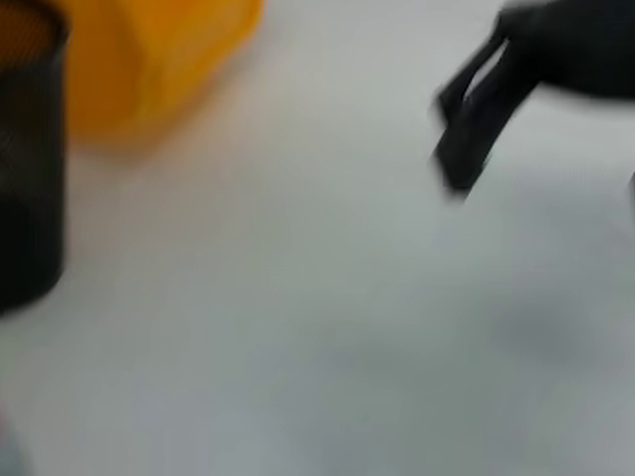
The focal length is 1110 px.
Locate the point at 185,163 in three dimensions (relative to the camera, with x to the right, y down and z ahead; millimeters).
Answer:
(-61, -35, 517)

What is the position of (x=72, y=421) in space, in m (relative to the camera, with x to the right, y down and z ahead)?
(-0.084, 0.063, 0.374)

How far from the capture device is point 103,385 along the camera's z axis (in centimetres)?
39.1

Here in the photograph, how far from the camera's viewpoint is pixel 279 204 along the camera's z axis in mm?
501

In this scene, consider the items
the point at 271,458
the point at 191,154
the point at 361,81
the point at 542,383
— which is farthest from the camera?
the point at 361,81

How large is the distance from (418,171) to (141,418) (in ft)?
0.71

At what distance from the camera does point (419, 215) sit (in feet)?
1.68

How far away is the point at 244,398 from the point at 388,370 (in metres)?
0.06

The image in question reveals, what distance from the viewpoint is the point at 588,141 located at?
58.8 cm

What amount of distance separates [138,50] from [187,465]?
0.19 meters

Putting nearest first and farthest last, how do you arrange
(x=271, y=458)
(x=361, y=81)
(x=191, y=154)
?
(x=271, y=458)
(x=191, y=154)
(x=361, y=81)

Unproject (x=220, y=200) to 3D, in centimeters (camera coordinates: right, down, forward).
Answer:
(-4.3, -1.7, 49.7)

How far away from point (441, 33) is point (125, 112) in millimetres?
249

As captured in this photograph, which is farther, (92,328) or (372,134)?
(372,134)

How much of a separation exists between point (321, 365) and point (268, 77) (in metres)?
0.23

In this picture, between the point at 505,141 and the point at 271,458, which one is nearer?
the point at 271,458

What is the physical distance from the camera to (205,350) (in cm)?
41.4

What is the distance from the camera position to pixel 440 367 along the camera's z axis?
427 mm

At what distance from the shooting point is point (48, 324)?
0.41m

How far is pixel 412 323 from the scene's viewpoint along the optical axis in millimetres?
446

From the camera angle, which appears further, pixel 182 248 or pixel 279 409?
pixel 182 248

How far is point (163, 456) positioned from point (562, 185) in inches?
10.49

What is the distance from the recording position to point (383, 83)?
61.0cm
